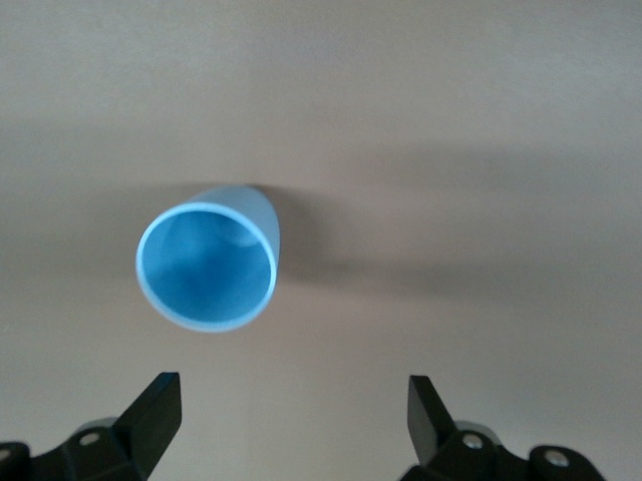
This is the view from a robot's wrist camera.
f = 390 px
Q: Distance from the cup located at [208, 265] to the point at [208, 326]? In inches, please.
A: approx 2.5 inches
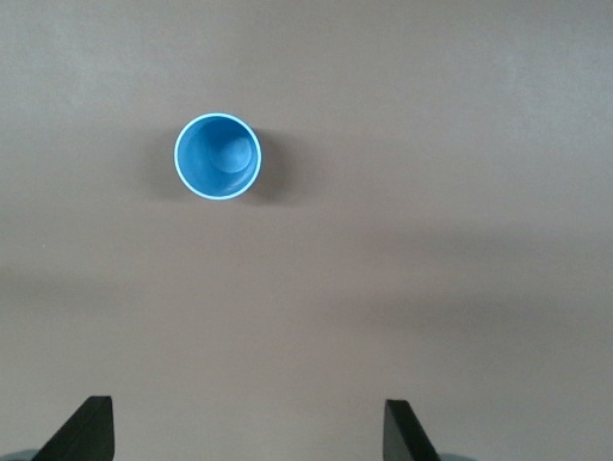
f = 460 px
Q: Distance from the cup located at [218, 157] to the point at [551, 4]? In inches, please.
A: approx 15.2 inches
